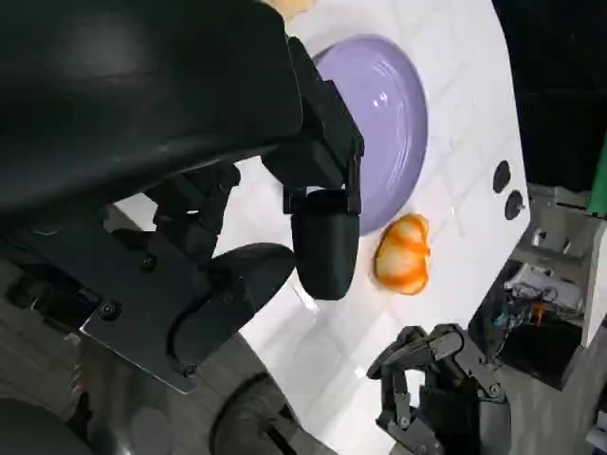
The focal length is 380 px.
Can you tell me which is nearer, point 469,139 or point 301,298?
point 301,298

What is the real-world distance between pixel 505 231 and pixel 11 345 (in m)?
1.17

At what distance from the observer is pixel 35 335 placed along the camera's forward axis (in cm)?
94.6

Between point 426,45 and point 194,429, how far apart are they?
1.37 meters

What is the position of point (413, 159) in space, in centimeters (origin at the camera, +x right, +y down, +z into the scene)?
(12.3, -8.2, 43.8)

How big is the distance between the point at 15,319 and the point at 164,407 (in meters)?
0.72

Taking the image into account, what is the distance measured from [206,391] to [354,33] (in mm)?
1256

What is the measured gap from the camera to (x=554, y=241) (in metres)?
2.39

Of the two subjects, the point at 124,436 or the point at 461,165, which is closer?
the point at 124,436

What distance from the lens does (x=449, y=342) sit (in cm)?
27.0

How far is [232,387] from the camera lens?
1.35 metres

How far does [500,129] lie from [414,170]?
0.867ft

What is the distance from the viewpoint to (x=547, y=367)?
2231 mm

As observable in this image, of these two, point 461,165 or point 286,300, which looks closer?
point 286,300

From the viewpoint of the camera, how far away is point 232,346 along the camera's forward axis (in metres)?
1.32

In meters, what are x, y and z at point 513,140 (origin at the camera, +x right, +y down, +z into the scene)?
(0.354, -0.153, 0.639)

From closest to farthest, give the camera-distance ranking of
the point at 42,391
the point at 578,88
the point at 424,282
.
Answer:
1. the point at 424,282
2. the point at 578,88
3. the point at 42,391

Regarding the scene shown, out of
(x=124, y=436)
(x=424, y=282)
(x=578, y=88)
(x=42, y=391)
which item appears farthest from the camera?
(x=42, y=391)

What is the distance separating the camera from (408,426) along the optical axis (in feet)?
0.89

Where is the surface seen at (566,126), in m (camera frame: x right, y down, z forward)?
(0.581, -0.232, 0.832)

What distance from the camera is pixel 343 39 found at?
356 mm

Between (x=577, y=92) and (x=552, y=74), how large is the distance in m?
0.06

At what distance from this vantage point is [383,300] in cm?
49.8
